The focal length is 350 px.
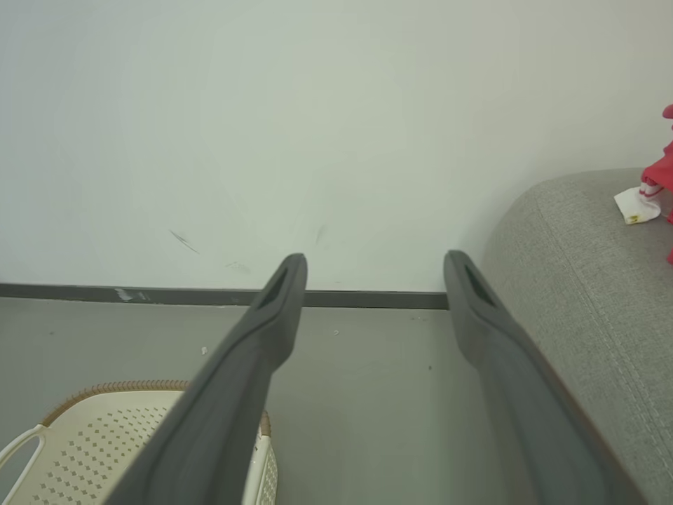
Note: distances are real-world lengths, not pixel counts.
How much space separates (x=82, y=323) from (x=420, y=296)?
2.279 ft

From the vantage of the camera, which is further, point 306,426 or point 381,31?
point 306,426

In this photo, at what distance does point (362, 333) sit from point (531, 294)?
37.3 cm

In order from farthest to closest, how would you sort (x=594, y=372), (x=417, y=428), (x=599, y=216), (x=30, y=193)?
1. (x=30, y=193)
2. (x=417, y=428)
3. (x=599, y=216)
4. (x=594, y=372)

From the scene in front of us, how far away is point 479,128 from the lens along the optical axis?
0.421 meters

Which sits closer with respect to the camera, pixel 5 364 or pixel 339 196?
pixel 339 196

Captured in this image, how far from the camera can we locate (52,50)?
0.440 meters

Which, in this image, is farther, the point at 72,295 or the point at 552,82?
the point at 72,295

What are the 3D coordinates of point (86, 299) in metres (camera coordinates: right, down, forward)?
(-0.547, 0.102, 0.781)

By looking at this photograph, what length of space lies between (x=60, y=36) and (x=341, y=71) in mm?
351

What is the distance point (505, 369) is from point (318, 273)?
0.572 meters

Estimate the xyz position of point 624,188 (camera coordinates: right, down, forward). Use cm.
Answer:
(27.9, -6.2, 31.4)

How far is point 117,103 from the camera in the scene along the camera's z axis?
0.476 m

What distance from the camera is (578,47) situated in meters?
0.347

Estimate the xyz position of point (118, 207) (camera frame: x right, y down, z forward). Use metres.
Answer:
(-0.368, -0.076, 0.603)

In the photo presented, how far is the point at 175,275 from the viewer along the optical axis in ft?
2.291

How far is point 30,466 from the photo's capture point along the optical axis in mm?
386

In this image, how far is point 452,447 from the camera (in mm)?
479

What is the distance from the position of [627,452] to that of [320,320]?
0.529 meters

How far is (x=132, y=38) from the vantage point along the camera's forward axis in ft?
1.368

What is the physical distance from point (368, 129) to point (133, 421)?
501mm

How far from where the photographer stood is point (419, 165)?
0.467 m

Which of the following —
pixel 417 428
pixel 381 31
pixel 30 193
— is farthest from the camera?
pixel 30 193
